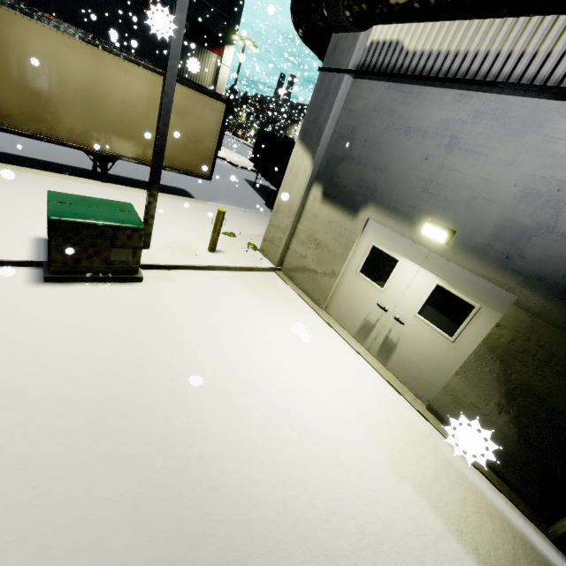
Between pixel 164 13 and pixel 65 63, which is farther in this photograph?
pixel 65 63

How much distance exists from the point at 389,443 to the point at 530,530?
201 centimetres

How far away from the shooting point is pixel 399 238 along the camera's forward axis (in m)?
5.64

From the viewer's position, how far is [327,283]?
6.98 metres

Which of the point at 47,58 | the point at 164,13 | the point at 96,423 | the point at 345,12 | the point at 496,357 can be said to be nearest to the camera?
the point at 164,13

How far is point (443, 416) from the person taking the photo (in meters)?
4.98

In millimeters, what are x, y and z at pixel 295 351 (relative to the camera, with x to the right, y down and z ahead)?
(244, 1303, 5379)

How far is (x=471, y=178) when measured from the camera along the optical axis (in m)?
4.61

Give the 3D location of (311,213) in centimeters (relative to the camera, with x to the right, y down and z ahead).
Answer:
(75, -181, 736)

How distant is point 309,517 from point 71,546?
2.16 metres

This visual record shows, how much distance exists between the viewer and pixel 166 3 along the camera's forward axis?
22.8 metres

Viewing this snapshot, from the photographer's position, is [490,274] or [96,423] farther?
[490,274]

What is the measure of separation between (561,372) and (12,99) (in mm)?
12386

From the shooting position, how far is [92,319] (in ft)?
14.2

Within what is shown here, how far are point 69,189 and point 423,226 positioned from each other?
357 inches

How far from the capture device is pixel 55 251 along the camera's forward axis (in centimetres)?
455

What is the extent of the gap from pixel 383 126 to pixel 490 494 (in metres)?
6.56

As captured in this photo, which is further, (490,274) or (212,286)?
(212,286)

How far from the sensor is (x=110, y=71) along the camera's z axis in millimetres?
7723

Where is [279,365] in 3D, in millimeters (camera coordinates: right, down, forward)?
(-53, 1429, 4891)

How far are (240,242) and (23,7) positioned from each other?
7.19 m

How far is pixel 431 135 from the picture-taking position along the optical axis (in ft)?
16.7

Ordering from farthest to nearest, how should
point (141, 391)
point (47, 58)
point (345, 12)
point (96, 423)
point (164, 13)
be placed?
point (47, 58) → point (345, 12) → point (141, 391) → point (96, 423) → point (164, 13)
